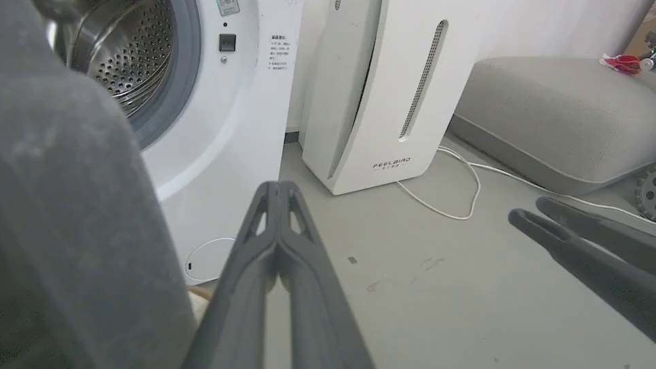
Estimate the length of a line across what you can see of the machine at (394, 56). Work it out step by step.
Real size ≈ 40.4 cm
Endpoints: (321, 40), (469, 73)
Apparent size = √((469 - 321)² + (73 - 40)²) = 152 px
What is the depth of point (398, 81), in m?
0.784
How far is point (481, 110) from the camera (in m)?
1.264
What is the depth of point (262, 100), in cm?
47.9
